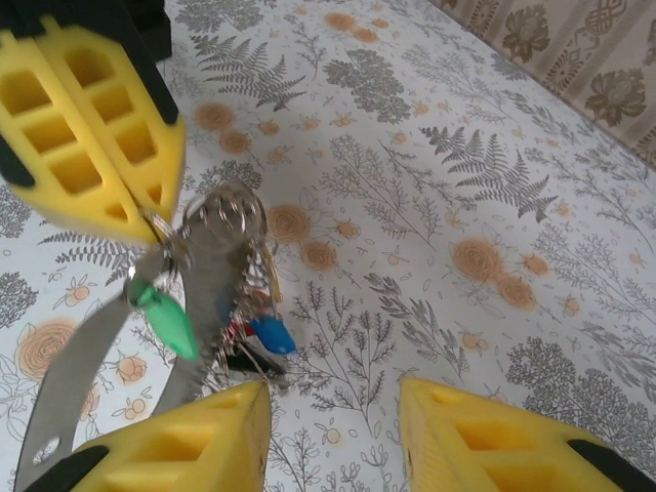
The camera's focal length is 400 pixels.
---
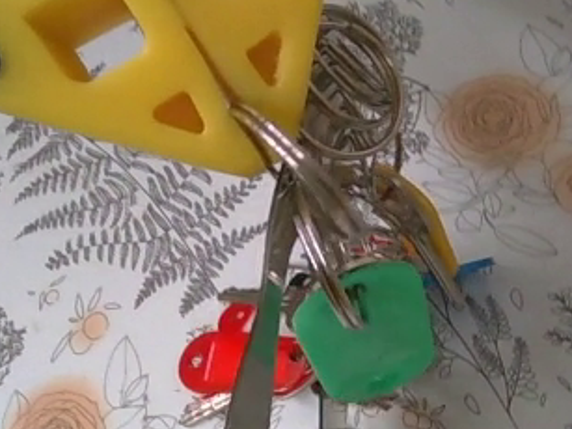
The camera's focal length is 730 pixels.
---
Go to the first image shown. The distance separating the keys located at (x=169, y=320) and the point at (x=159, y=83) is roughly 81 mm.
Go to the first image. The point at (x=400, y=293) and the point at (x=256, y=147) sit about 198 mm from each other.
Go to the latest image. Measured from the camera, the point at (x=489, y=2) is 295 mm away.
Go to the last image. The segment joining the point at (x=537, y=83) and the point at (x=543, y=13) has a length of 33 mm.
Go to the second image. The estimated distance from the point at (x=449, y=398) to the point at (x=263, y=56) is 165 mm.
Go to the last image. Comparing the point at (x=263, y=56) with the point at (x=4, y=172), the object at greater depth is the point at (x=4, y=172).
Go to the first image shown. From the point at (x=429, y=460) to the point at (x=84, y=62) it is 133 mm.
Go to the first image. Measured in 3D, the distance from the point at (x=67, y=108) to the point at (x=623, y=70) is 569 mm.
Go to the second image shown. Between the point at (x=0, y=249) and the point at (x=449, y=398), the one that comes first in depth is the point at (x=449, y=398).
